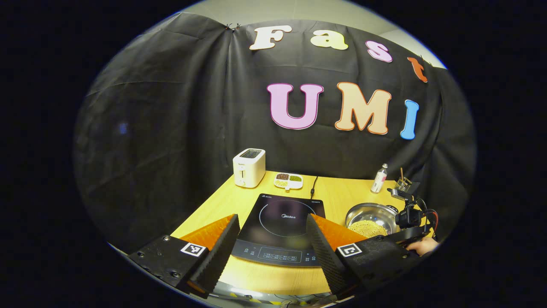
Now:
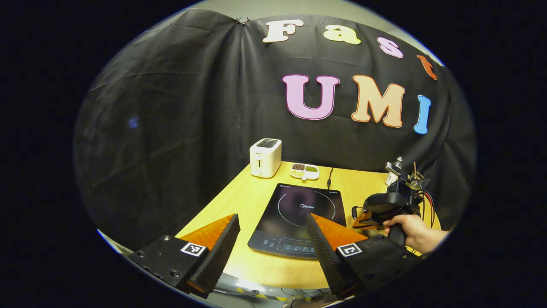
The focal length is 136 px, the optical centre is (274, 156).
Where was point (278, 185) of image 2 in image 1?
[261, 195]
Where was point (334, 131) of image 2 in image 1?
[317, 140]
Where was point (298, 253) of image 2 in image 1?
[278, 261]
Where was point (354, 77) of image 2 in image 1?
[339, 84]
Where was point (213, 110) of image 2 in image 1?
[198, 120]
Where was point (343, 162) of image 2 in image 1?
[327, 170]
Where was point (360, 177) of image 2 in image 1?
[345, 185]
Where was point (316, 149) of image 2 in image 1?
[299, 158]
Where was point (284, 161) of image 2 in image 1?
[269, 171]
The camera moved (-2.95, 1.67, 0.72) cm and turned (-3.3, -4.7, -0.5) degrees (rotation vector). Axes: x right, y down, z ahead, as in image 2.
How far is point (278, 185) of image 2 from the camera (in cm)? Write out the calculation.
In image 1: (261, 195)
Lens distortion: too large to triangulate
Depth ≈ 54.6 cm
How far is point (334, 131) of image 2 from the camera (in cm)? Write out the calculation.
In image 1: (317, 140)
Lens distortion: too large to triangulate
Depth ≈ 69.1 cm
